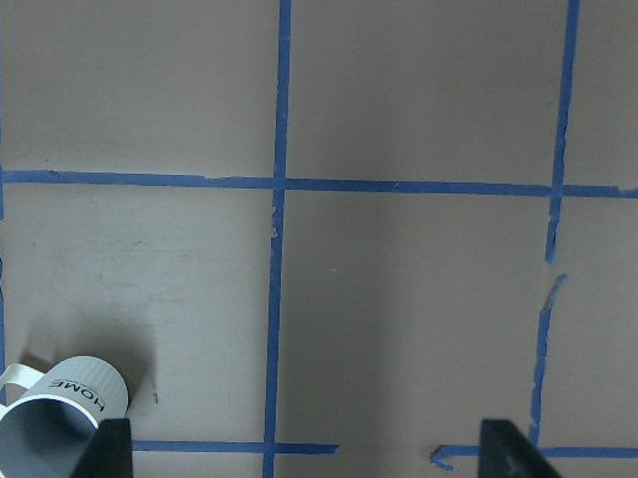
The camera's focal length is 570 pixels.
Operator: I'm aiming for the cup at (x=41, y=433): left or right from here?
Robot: left
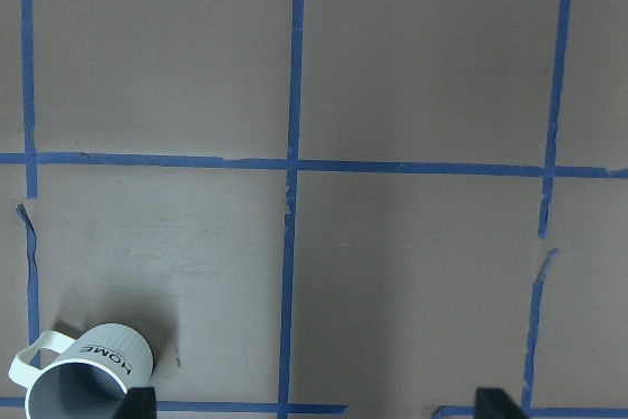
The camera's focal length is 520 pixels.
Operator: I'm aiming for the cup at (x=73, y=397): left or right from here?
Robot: left
